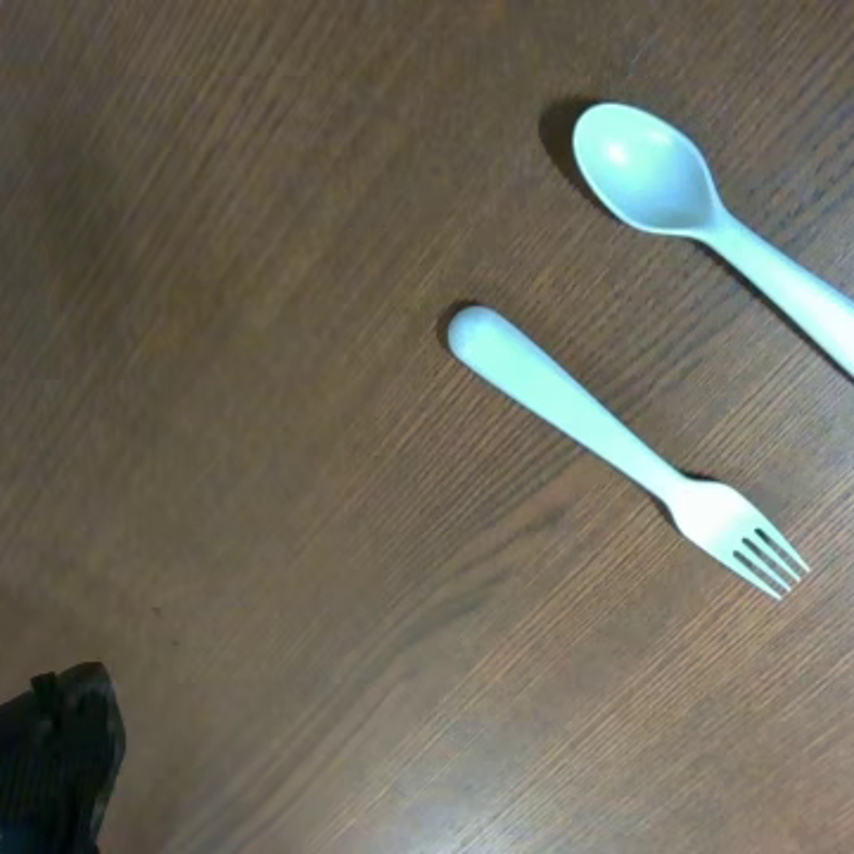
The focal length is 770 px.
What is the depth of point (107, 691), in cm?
9.5
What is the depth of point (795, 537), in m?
0.296
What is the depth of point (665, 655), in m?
0.315
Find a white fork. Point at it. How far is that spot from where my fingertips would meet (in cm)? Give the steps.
Where the fingertips would meet: pixel (487, 706), depth ≈ 9.5 cm
White fork: pixel (715, 513), depth ≈ 29.2 cm
Forward = object depth - fingertip depth = 29.2 - 9.5 = 19.7 cm
Right of the fingertips ≈ 8.6 cm
Down from the fingertips ≈ -0.1 cm
Straight-line distance = √(forward² + right² + down²) = √(19.7² + 8.6² + (-0.1)²) = 21.5 cm
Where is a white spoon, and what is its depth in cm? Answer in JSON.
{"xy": [641, 162], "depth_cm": 25.7}
